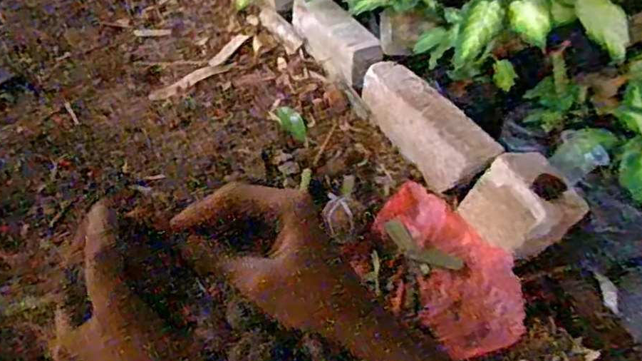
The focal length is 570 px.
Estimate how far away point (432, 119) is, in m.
1.06
